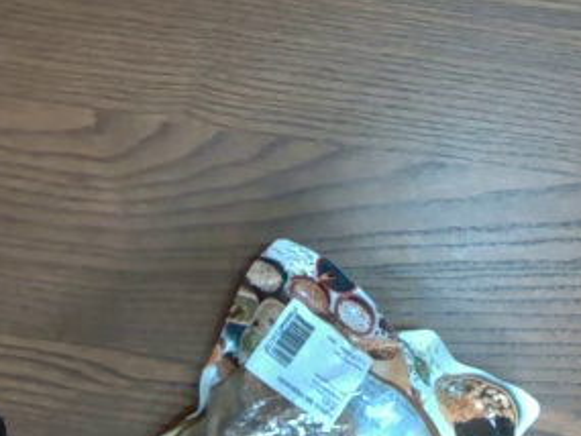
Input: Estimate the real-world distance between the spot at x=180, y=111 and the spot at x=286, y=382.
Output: Looks like 6.0 inches.
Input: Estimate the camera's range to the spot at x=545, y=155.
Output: 13.5 inches, roughly.
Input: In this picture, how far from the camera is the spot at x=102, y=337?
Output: Depth: 13.9 inches.
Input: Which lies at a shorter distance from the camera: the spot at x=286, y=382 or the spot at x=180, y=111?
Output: The spot at x=286, y=382 is in front.
